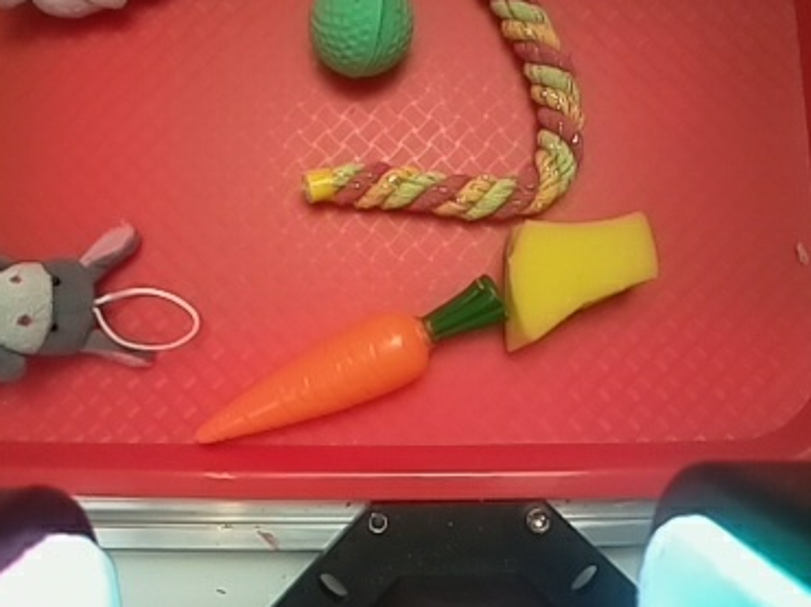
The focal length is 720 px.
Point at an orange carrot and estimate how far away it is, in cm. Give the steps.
Pixel: (339, 372)
Edges: (206, 442), (497, 296)
Apparent size = sqrt((497 - 206)**2 + (442 - 296)**2) = 326 px
Actual size ~ 12.9 cm
Distance = focal length * actual size / apparent size = 720 * 12.9 / 326 = 28.5 cm
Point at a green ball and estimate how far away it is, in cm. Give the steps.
Pixel: (363, 20)
Edges: (311, 24), (412, 24)
Apparent size = 412 - 311 = 101 px
Actual size ~ 4.0 cm
Distance = focal length * actual size / apparent size = 720 * 4.0 / 101 = 28.5 cm
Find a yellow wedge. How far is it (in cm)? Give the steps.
Pixel: (578, 274)
Edges: (508, 293), (645, 220)
Apparent size = sqrt((645 - 508)**2 + (293 - 220)**2) = 155 px
Actual size ~ 6.0 cm
Distance = focal length * actual size / apparent size = 720 * 6.0 / 155 = 27.9 cm
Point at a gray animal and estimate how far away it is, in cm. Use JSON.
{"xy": [16, 311], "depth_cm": 26.2}
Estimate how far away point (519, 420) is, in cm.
29.1
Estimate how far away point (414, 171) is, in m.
0.293
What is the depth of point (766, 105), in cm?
30.2
